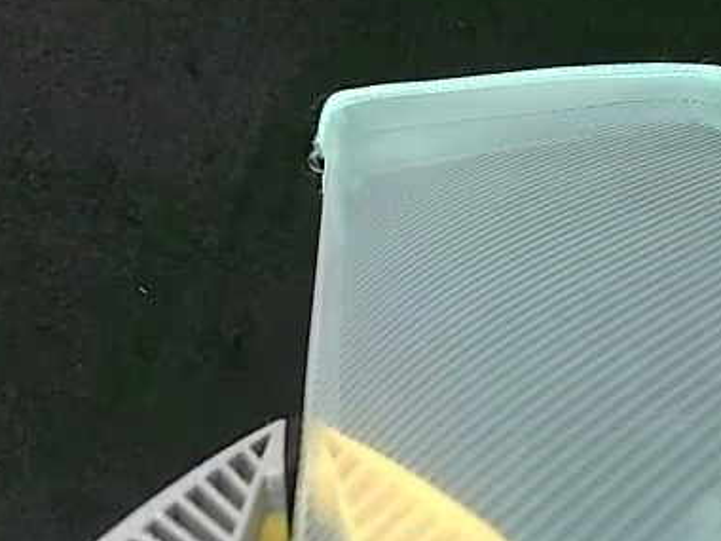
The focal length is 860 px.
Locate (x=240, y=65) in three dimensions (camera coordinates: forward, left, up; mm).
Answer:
(230, 32, 54)

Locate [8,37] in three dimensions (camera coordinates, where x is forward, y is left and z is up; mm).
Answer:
(226, 91, 60)

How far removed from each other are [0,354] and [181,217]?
5.7 centimetres

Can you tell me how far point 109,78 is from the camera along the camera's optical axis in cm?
22.7

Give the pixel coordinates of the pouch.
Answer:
[617, 338]

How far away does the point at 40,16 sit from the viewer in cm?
22.7

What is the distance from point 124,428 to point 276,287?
5.3 centimetres

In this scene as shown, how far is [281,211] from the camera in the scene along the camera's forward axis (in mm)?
226

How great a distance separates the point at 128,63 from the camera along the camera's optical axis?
0.747 ft

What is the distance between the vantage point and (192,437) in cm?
21.8

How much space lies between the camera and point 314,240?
225mm

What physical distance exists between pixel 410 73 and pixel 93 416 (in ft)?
0.400

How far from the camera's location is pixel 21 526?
0.699ft

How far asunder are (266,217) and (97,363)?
0.057 meters

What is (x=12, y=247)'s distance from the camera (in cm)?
22.1
